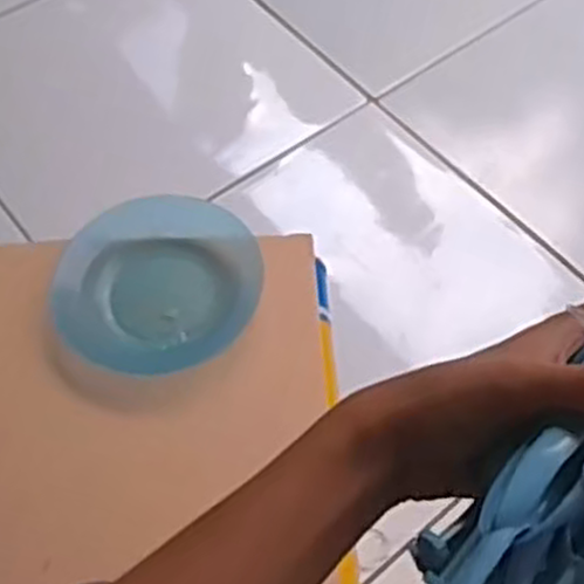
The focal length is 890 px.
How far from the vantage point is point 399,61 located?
1212mm

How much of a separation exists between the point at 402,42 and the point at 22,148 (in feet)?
1.70

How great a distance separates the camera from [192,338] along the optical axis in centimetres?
58.2

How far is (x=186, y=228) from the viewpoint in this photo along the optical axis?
0.60 m

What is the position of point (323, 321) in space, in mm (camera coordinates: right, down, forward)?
(22, 19, 600)

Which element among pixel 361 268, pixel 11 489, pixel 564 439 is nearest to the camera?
pixel 564 439

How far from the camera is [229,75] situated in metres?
1.18

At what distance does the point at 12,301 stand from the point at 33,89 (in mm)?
592

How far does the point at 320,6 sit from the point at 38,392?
80.1 cm

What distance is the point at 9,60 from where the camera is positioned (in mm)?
1069

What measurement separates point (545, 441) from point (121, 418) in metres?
0.34

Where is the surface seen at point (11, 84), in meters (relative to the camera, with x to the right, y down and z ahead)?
(-0.333, -0.248, 1.076)

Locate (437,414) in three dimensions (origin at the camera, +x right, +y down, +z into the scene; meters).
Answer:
(0.049, 0.041, 0.302)

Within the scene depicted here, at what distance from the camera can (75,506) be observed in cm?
53.9

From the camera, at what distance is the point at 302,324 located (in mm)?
582

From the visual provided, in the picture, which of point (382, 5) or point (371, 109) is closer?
point (371, 109)

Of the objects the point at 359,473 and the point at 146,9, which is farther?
the point at 146,9

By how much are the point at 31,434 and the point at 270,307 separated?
15.8cm

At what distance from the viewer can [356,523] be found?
324mm

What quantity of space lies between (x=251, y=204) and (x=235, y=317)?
37.4 cm

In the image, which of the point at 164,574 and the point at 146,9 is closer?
the point at 164,574

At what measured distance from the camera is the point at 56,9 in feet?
3.56

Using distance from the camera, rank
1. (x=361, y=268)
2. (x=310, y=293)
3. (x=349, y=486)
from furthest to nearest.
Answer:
(x=361, y=268) → (x=310, y=293) → (x=349, y=486)
